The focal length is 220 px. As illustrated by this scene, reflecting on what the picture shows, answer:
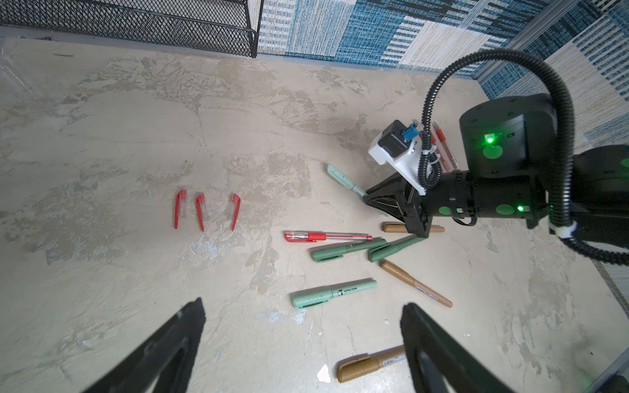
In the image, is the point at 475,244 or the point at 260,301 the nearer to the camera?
the point at 260,301

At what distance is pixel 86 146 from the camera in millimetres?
304

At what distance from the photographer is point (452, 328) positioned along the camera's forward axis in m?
0.358

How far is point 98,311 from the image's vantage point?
9.53 inches

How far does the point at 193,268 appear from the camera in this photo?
0.284 meters

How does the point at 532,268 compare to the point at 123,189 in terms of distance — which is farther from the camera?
the point at 532,268

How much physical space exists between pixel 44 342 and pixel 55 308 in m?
0.029

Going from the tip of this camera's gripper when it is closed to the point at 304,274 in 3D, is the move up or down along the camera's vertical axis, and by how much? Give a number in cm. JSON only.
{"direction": "down", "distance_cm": 6.5}

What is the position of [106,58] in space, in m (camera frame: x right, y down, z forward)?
(-0.324, -0.204, 0.365)

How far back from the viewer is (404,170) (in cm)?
28.3

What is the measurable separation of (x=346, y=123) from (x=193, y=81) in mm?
302

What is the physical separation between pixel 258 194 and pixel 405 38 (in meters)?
0.548

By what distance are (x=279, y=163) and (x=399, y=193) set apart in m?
0.196

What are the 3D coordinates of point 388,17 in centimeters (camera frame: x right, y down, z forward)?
(20.1, -37.4, 51.0)

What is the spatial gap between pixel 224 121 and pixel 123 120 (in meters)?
0.144

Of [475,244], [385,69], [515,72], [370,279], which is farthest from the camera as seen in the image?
[515,72]

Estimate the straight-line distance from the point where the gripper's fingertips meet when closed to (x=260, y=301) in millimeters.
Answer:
224

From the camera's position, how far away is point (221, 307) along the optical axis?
27.7 centimetres

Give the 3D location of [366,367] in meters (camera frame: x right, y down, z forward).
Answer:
(0.084, 0.219, 0.289)

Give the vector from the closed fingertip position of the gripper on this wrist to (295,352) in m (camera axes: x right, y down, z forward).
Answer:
(-0.007, 0.144, 0.188)

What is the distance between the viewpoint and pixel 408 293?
1.178ft

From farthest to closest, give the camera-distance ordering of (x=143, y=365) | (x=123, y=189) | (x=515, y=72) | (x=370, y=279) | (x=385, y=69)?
(x=515, y=72) > (x=385, y=69) > (x=370, y=279) > (x=123, y=189) > (x=143, y=365)

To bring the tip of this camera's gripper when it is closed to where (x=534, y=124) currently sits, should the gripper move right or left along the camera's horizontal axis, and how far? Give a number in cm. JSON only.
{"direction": "right", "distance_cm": 21.4}

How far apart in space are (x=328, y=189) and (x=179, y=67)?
1.108 feet

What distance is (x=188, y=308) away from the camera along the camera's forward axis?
0.090 metres

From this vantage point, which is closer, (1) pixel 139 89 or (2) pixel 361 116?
(1) pixel 139 89

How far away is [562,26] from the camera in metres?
0.581
